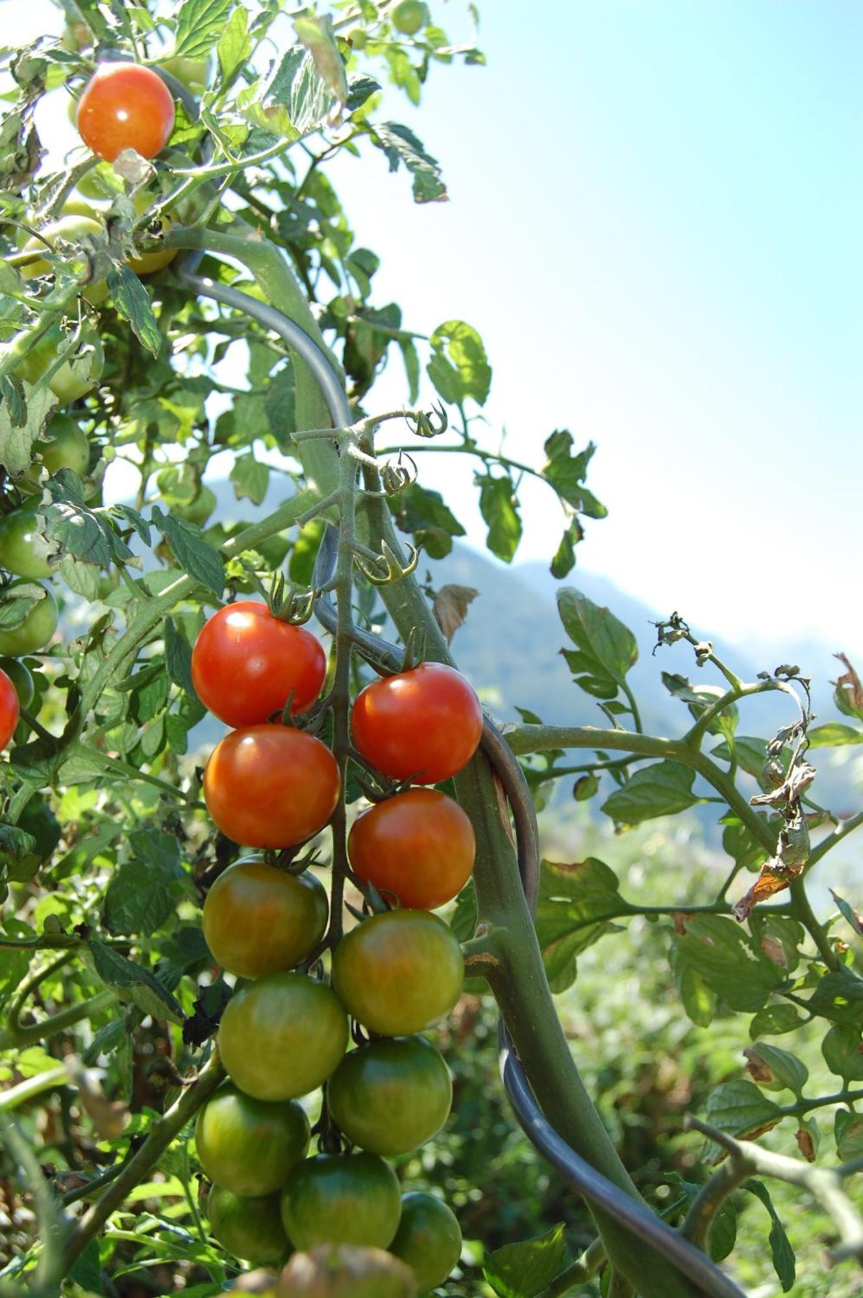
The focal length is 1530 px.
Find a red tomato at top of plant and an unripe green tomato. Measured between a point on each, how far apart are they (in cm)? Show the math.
Red tomato at top of plant: at (271, 785), depth ~ 36.1 cm
Unripe green tomato: at (390, 1094), depth ~ 34.6 cm
Gap in the image plane ~ 7.4 cm
Depth gap = 36.1 - 34.6 = 1.5 cm
Total distance = sqrt(gap in the image plane**2 + depth gap**2) = sqrt(7.4**2 + 1.5**2) = 7.6 cm
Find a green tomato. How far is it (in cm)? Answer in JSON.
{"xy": [398, 971], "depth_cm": 34.8}
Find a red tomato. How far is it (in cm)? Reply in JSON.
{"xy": [255, 664], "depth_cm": 37.8}
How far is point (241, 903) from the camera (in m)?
0.362
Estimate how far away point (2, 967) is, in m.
0.515
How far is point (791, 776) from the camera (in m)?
0.445
